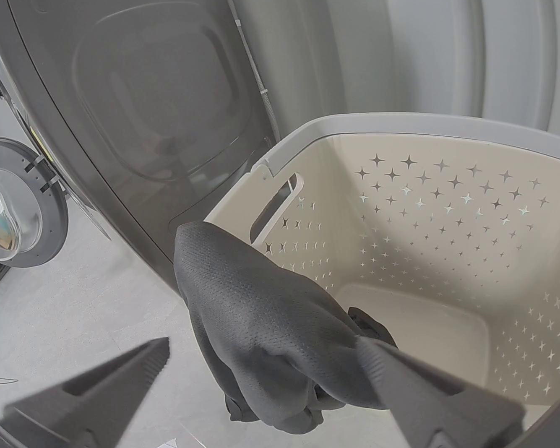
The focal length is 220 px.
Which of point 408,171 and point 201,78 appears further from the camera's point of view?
point 201,78

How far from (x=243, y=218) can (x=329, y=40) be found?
1.556 feet

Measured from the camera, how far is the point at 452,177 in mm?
228

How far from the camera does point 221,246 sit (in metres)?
0.135

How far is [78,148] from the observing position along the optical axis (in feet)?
0.590

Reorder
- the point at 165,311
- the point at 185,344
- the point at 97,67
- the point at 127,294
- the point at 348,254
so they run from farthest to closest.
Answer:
the point at 127,294, the point at 165,311, the point at 185,344, the point at 348,254, the point at 97,67

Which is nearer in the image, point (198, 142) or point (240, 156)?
point (198, 142)

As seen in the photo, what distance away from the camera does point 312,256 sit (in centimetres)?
32.6

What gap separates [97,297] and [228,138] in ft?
2.630

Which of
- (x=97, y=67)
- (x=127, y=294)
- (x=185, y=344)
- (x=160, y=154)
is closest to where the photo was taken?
(x=97, y=67)

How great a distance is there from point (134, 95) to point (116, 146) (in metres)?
0.072

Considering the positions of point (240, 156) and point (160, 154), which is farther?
point (240, 156)

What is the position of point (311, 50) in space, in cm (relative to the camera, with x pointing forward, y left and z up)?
(47.4, -8.9, 44.5)

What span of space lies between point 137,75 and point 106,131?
89 millimetres

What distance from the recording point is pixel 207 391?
36.0 centimetres

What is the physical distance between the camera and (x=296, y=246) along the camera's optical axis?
28.6cm

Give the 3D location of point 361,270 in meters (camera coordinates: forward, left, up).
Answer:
(0.430, -0.167, -0.093)

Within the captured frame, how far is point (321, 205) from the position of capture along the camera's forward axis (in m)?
0.311

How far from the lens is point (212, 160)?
1.157 ft

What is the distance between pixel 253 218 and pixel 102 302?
0.808 metres

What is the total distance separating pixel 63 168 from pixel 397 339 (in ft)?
1.887

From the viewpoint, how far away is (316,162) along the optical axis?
0.278m

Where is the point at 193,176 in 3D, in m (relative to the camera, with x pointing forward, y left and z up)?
(0.327, 0.136, 0.076)
